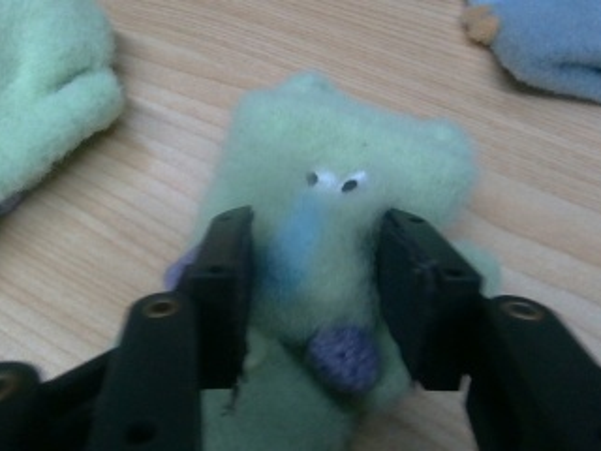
**Question:** From the camera's viewpoint, is the surface at (457, 262) closer in than the surface at (515, 23)? Write 1 for yes and 0 for no.
**Answer:** 1

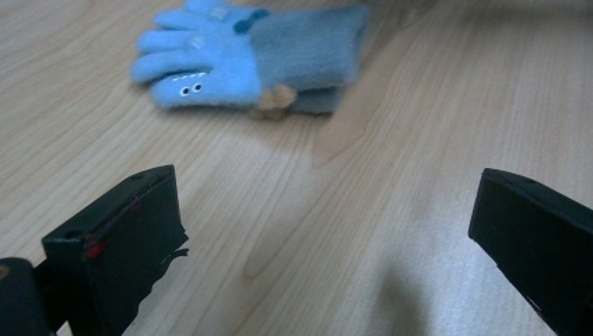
**Question:** From the camera's viewpoint, is the surface at (530, 245) closer in than the surface at (311, 83)? Write 1 for yes and 0 for no.
**Answer:** 1

